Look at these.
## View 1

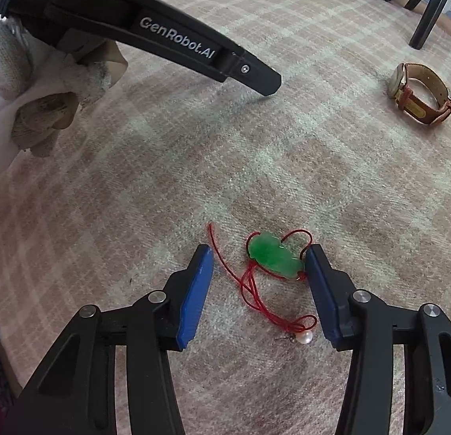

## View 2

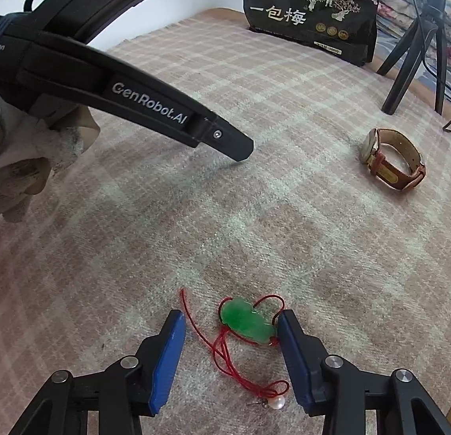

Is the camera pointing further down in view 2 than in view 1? no
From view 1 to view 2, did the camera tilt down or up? up
